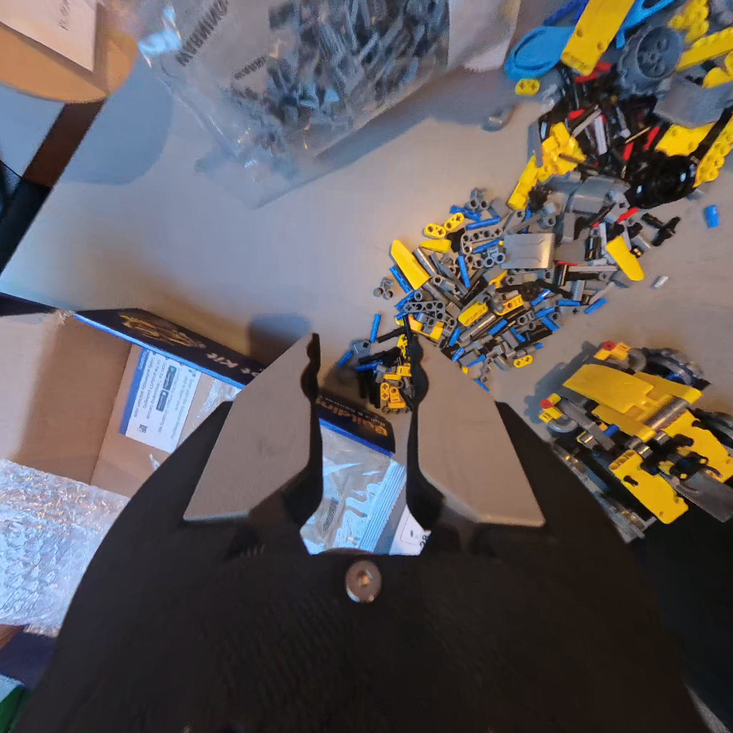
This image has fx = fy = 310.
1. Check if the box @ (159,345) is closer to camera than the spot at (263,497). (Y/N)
N.
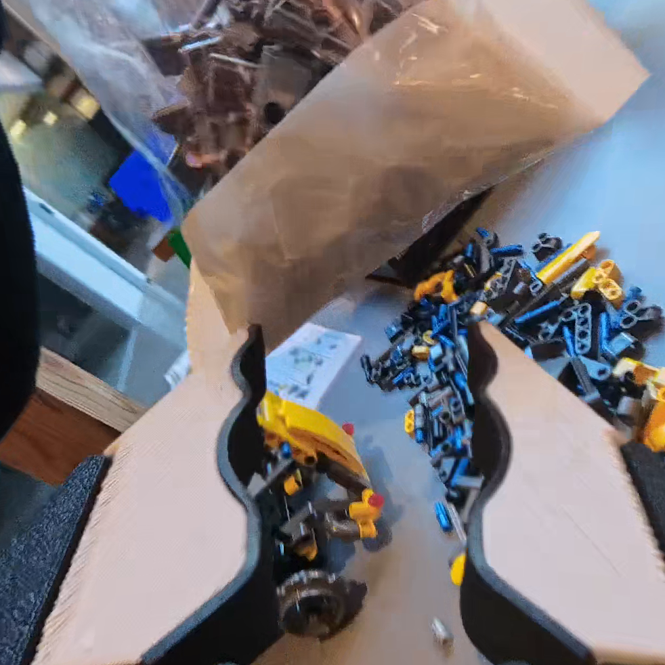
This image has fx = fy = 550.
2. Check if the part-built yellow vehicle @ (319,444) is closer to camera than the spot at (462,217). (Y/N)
Y.
